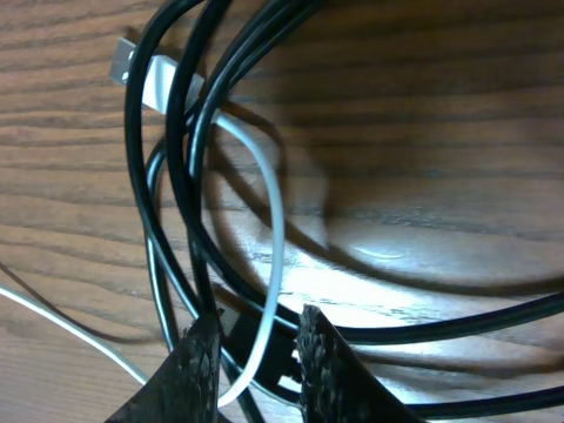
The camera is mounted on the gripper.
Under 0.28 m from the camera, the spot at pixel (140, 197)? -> yep
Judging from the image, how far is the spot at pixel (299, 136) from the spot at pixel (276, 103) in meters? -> 0.011
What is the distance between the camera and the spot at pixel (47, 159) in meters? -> 0.124
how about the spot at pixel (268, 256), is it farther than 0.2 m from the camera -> nope
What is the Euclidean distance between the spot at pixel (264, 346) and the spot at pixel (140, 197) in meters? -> 0.058
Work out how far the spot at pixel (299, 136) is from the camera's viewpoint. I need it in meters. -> 0.103
